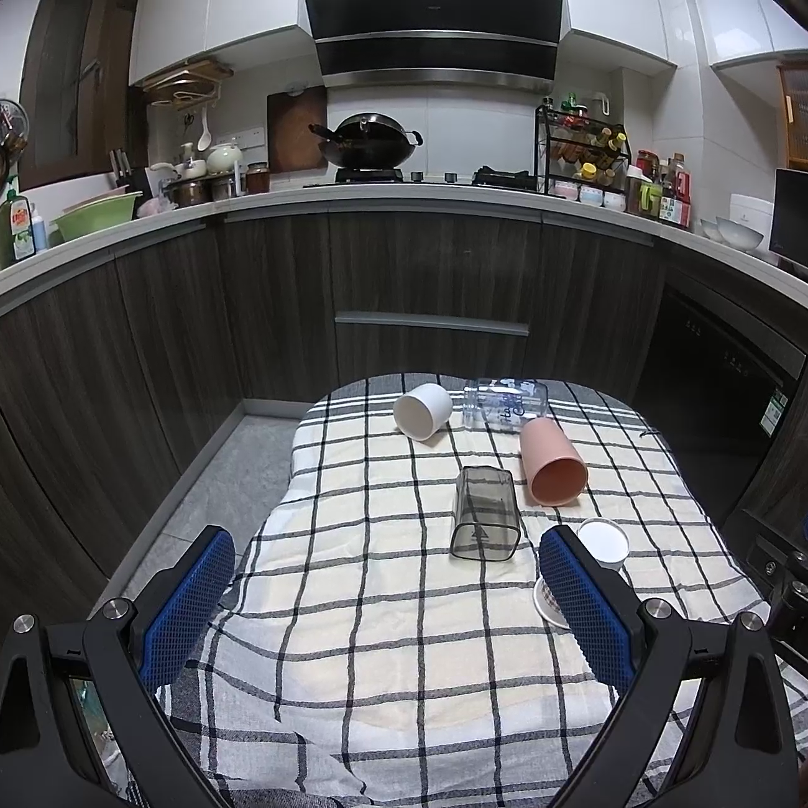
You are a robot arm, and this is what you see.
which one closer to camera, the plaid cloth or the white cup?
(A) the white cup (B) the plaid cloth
B
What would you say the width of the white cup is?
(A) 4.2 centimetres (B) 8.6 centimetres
B
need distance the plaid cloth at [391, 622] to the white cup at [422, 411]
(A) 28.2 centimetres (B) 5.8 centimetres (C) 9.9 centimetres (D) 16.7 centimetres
A
